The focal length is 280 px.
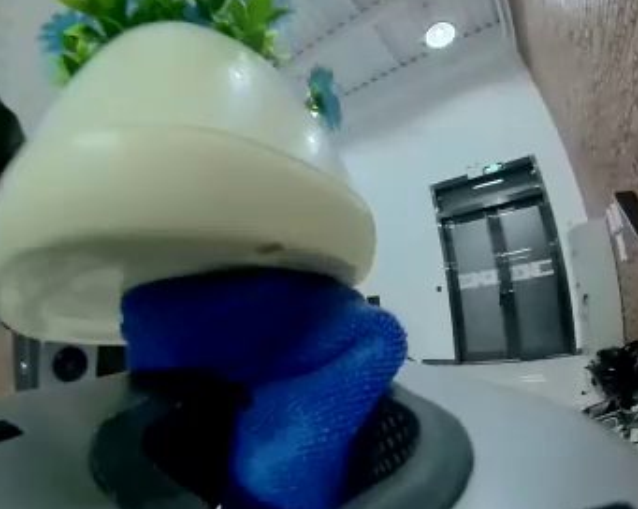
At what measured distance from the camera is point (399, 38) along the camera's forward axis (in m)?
4.400

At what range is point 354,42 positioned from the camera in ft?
14.610

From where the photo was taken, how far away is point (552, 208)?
373.8 cm

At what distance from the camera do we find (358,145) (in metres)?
5.779

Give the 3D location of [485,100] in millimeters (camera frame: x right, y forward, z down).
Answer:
(3076, 4295, -2658)

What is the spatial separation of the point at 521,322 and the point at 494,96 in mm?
3835

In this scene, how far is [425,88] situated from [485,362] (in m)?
5.076

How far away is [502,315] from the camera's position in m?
4.224

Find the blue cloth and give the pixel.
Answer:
(272,390)

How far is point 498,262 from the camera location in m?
4.317

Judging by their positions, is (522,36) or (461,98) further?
(461,98)

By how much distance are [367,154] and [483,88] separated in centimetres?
258.9

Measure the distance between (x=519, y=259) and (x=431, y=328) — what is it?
181.3 cm

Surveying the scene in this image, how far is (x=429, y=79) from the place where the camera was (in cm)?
487.2

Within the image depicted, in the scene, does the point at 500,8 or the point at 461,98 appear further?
the point at 461,98

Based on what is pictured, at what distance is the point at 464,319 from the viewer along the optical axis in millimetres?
4552

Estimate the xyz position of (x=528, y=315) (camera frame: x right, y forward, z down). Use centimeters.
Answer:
(326.0, 397.9, 102.6)
